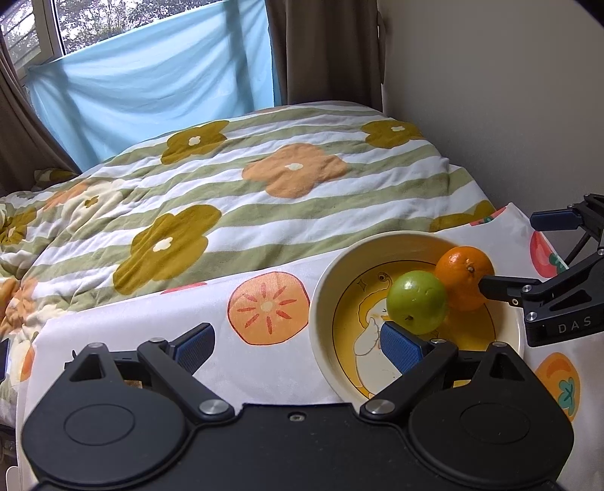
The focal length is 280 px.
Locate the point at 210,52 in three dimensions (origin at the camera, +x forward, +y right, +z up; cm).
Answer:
(104.1, -42.3, 101.6)

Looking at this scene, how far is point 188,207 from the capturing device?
68.4cm

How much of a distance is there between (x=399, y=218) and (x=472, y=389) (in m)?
0.57

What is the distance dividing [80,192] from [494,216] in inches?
48.30

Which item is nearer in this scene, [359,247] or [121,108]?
[359,247]

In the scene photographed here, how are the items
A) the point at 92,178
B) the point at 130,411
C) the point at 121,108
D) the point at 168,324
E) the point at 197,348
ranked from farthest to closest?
the point at 121,108, the point at 92,178, the point at 168,324, the point at 197,348, the point at 130,411

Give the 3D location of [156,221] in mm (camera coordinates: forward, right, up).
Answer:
(672, -371, 106)

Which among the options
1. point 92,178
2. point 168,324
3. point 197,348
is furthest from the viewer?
point 92,178

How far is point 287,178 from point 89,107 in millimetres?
1215

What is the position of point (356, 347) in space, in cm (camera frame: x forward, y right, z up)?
(23.3, 5.1, -7.4)

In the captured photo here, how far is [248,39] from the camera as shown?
41.25 inches

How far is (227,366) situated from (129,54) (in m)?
1.47

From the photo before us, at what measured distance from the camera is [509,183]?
68.7 centimetres

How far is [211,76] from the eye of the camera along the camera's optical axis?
44.59 inches

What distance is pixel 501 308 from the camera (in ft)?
0.72

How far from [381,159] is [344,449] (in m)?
0.83

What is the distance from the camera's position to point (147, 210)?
2.405 ft

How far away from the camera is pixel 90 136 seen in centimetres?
109.3

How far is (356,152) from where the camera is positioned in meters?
0.81

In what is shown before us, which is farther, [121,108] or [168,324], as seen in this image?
[121,108]

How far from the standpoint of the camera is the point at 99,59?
833 millimetres

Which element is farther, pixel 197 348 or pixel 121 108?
pixel 121 108

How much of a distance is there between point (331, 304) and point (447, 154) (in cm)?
99.8
